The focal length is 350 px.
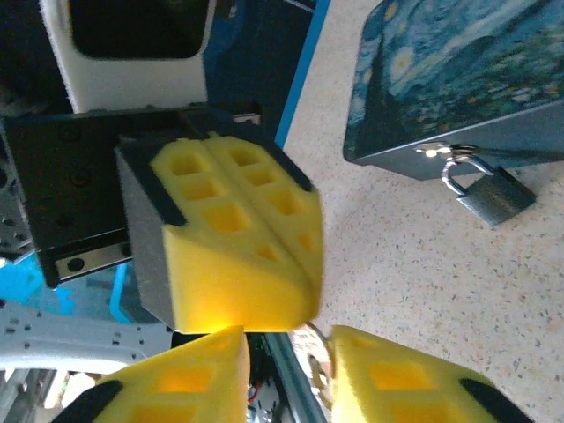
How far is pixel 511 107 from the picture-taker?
148 millimetres

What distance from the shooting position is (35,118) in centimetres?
10.3

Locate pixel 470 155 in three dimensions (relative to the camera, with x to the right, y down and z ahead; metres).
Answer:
(0.109, -0.035, 0.200)

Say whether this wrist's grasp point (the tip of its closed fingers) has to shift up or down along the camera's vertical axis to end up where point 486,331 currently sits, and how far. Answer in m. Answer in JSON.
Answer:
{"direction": "down", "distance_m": 0.038}

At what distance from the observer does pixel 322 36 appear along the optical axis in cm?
58.0

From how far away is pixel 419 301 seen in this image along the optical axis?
26.8cm

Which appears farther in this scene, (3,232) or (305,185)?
(3,232)

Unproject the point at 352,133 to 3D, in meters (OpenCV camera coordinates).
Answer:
(0.054, -0.064, 0.269)

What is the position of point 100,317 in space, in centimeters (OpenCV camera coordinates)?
(-40.7, 22.9, 76.3)

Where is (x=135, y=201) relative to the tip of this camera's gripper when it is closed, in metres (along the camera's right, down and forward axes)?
(-0.042, -0.038, 0.002)

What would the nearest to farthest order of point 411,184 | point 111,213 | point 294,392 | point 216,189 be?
point 216,189, point 111,213, point 411,184, point 294,392

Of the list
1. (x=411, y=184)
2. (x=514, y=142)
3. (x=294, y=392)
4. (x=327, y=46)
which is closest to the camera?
(x=514, y=142)

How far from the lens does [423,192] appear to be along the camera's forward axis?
29.0cm

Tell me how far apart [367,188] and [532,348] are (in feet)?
0.697

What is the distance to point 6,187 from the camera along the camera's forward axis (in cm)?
18.4

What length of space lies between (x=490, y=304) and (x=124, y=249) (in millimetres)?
214

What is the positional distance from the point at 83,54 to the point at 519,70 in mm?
169

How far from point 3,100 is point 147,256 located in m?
0.116

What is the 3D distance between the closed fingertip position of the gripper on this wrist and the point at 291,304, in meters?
0.015

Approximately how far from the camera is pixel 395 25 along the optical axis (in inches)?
9.55

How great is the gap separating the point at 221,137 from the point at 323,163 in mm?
371

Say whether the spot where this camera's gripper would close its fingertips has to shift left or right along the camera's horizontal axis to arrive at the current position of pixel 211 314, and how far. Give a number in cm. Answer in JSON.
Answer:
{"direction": "left", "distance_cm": 2.0}

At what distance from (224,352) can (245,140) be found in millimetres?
70

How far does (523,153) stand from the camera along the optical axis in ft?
0.623

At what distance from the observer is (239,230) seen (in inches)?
3.46

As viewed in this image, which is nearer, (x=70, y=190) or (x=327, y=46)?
(x=70, y=190)

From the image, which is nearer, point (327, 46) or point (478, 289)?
point (478, 289)
